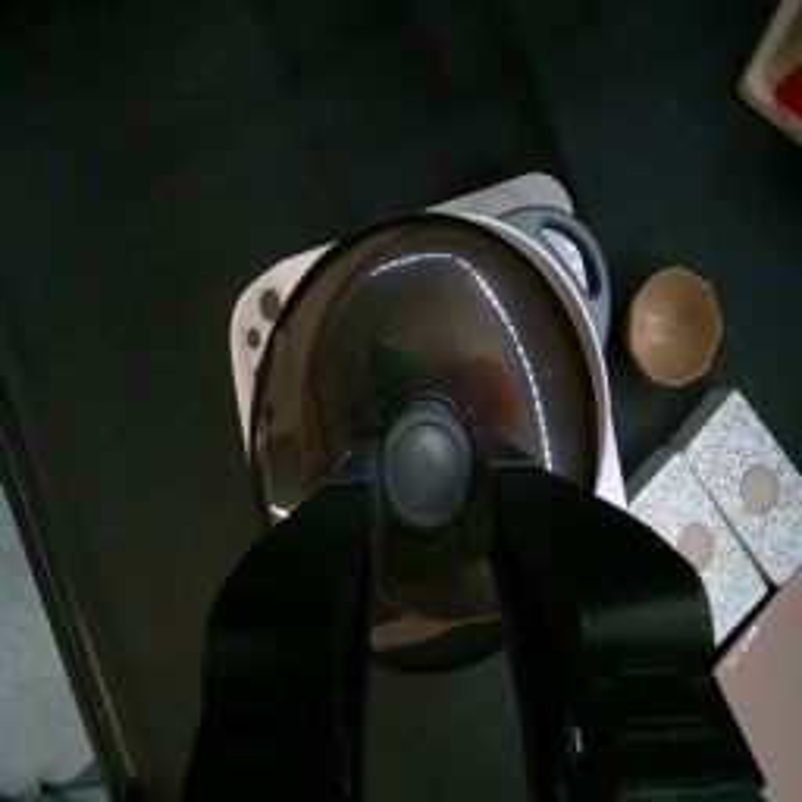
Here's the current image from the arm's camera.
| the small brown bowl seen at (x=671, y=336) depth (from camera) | 0.257m. |
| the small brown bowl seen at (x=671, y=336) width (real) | 0.044m. |
